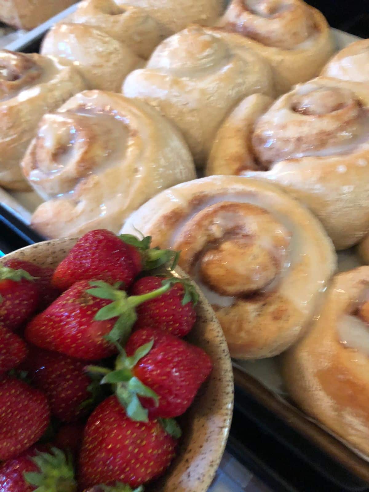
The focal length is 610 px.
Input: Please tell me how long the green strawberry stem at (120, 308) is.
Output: Roughly 3.1 centimeters
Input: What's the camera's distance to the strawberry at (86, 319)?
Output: Roughly 23.2 centimeters
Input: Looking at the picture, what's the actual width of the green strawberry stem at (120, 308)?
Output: Roughly 2.2 centimeters
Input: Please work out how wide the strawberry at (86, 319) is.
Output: Roughly 3.0 centimeters
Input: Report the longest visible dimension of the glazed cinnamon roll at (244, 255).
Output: Roughly 10.2 centimeters
